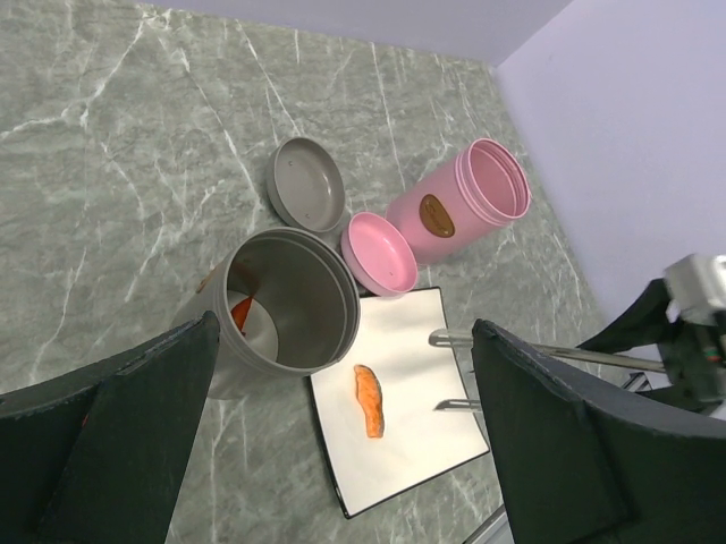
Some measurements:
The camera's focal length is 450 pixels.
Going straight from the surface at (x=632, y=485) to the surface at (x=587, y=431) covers 0.013 m.
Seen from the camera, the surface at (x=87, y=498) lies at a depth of 0.080 m.
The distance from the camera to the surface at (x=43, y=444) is 0.069 m.
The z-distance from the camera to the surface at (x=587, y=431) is 0.074 m.
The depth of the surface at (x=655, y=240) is 0.812 m.
